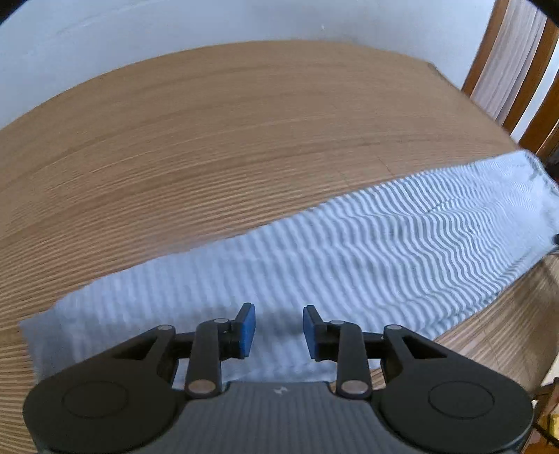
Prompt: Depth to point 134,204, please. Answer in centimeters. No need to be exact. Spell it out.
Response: Twenty-three centimetres

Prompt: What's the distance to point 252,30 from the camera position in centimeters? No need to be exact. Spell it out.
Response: Forty-seven centimetres

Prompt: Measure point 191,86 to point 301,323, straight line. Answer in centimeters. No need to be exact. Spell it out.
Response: Forty-one centimetres

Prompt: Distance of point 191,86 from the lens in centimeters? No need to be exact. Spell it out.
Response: Thirty-seven centimetres

